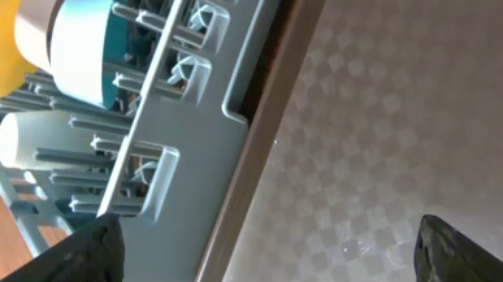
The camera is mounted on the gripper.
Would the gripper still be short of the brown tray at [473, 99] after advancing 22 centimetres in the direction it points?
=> No.
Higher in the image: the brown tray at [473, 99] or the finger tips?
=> The brown tray at [473, 99].
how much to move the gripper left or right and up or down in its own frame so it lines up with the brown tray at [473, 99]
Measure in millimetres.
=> Right: 119 millimetres / down: 30 millimetres.
